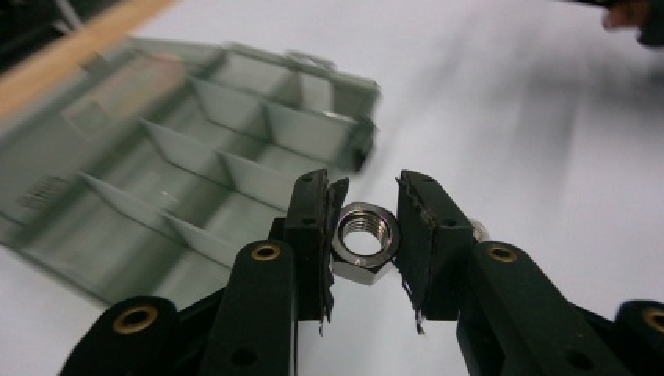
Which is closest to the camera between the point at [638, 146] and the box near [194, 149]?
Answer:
box near [194, 149]
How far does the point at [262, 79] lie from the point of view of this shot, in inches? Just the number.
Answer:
10.7
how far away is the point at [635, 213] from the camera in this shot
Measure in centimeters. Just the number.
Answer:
21.9
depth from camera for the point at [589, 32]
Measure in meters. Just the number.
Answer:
0.338
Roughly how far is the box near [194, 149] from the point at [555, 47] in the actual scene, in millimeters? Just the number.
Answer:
339
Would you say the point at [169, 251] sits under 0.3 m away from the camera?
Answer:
yes
